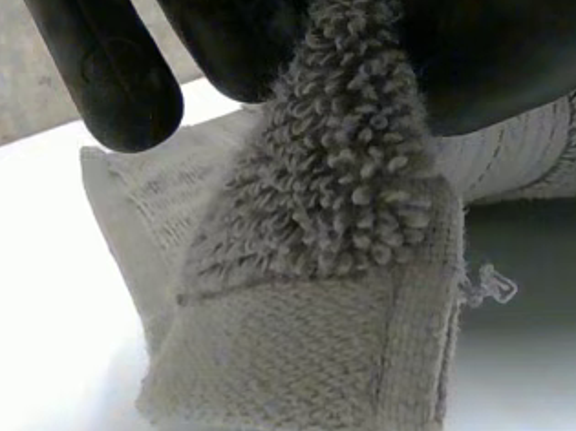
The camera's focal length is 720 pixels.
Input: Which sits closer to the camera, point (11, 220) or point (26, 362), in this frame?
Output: point (26, 362)
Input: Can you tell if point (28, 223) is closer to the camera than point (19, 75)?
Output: Yes.
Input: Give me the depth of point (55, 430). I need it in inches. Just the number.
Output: 10.4
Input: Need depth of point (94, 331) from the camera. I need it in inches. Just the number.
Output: 12.2
